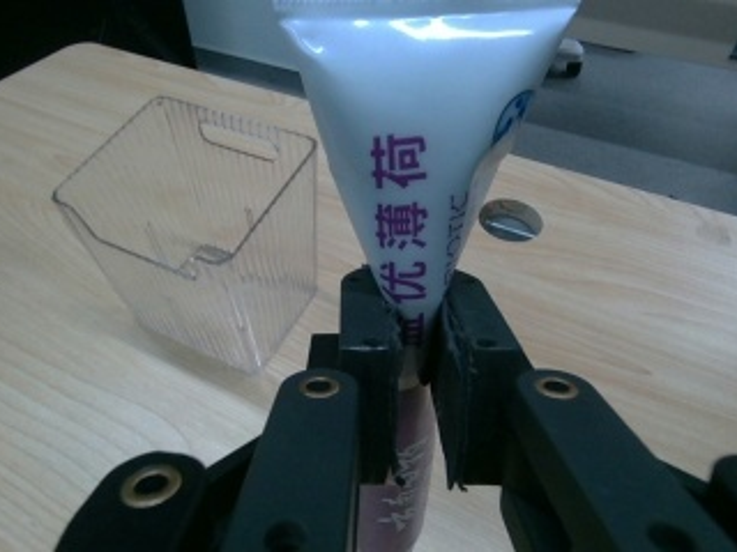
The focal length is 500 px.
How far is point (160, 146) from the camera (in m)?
0.297
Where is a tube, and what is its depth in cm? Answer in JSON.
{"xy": [418, 173], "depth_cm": 7.0}
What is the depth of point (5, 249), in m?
0.369
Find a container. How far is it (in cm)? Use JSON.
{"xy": [199, 231], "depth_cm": 35.3}
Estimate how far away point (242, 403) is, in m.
0.290
